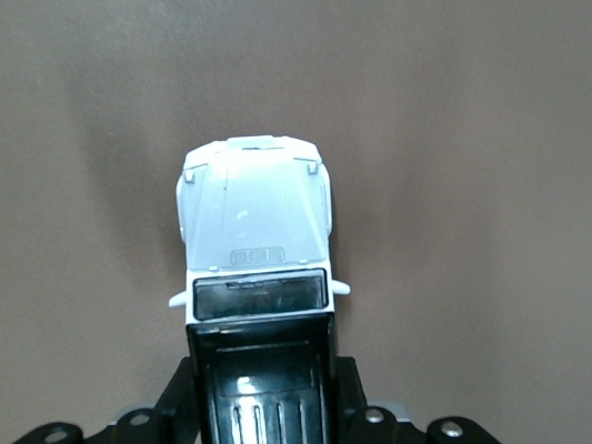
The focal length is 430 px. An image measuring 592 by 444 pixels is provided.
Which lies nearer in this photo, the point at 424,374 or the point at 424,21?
the point at 424,21

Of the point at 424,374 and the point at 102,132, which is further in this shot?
the point at 424,374

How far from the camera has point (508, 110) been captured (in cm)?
16.8

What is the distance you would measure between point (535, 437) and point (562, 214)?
0.344 ft

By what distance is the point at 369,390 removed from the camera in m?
0.187

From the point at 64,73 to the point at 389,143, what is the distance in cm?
12.2

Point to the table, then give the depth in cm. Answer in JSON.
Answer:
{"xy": [261, 411], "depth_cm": 13.2}

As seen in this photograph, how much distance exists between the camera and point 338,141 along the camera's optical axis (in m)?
0.165

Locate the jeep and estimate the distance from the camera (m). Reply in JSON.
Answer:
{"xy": [257, 223], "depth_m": 0.137}

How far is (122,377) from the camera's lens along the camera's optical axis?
176 millimetres

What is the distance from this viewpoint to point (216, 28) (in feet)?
0.503

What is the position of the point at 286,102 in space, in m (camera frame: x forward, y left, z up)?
(0.160, 0.004, 0.045)

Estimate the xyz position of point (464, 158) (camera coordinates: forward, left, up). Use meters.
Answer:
(0.170, -0.067, 0.025)

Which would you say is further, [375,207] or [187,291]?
[375,207]

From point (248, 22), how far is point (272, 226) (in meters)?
0.076

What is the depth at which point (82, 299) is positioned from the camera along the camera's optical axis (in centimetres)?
16.8

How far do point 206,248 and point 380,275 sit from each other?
0.076 m

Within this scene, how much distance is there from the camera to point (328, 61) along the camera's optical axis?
159 mm

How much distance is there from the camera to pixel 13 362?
171 millimetres
